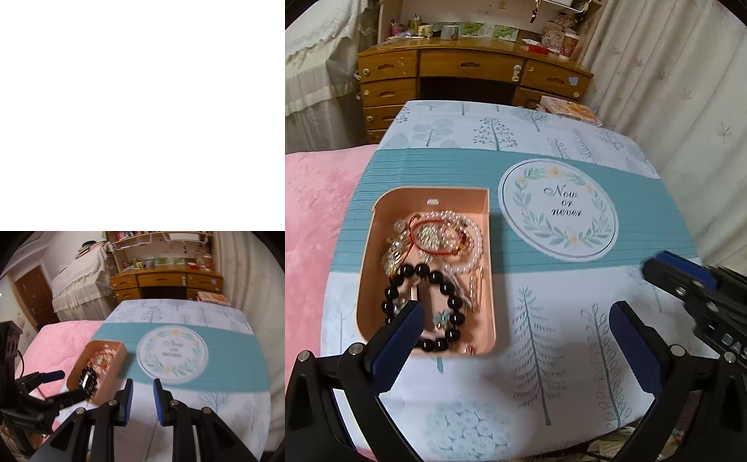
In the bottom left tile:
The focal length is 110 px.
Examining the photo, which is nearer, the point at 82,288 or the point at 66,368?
the point at 66,368

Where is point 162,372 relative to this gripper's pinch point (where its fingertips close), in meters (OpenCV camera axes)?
(0.047, 0.010, 0.131)

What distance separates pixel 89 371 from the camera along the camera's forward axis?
0.26m

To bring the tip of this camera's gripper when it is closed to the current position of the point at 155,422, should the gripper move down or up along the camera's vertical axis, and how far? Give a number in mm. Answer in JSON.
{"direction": "down", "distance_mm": 106}

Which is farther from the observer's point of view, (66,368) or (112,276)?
(112,276)

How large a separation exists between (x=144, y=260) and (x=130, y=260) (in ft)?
0.61

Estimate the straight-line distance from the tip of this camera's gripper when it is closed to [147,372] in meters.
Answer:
0.14

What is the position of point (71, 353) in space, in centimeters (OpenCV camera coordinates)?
(-45.8, 0.1, 58.8)

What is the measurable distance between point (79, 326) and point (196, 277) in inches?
43.09

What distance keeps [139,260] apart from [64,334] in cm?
132.2

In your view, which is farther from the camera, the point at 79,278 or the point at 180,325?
the point at 79,278

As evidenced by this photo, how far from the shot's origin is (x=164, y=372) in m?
0.26

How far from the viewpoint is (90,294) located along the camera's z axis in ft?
3.65

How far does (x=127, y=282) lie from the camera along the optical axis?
3.185 ft

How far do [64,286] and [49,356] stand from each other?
1.36 metres

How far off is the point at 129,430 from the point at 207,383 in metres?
0.20

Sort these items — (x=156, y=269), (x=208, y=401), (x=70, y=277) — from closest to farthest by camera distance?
(x=208, y=401) → (x=156, y=269) → (x=70, y=277)

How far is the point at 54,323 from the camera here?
2.23 meters

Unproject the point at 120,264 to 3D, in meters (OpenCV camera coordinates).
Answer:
(-0.294, -1.143, 1.035)

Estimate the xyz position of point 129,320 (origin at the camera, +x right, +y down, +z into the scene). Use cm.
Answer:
(-5.7, -13.6, 42.9)

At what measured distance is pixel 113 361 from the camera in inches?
10.16

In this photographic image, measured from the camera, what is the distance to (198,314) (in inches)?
14.60

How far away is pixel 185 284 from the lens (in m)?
0.80

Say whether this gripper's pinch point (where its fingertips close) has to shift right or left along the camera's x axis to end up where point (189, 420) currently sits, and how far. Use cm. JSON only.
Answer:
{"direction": "right", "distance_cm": 3.0}

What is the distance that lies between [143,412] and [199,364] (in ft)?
0.59

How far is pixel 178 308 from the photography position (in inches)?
16.43

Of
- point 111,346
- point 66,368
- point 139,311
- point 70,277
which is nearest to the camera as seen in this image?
point 111,346
